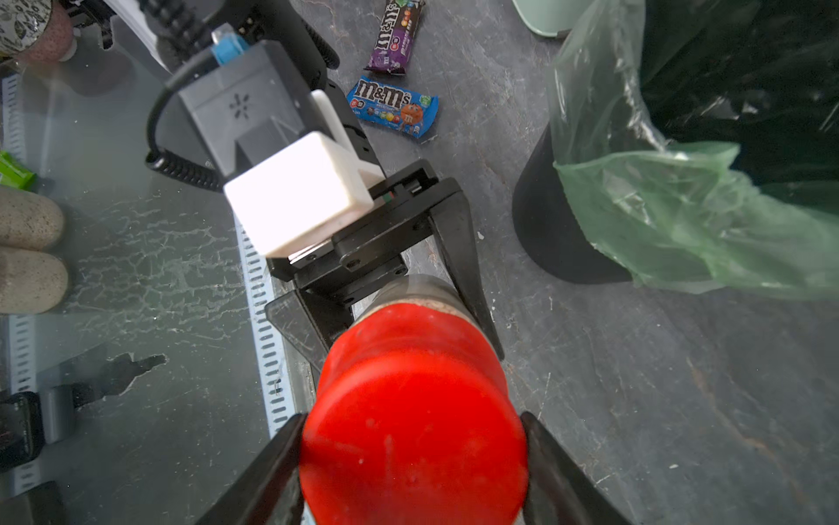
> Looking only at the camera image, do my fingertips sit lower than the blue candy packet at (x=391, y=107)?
Yes.
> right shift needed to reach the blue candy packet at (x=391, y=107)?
No.
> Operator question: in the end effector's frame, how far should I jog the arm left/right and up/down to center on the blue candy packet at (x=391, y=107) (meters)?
0.031 meters to the left, 0.084 meters up.
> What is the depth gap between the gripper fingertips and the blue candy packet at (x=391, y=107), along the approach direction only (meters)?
0.390 meters.
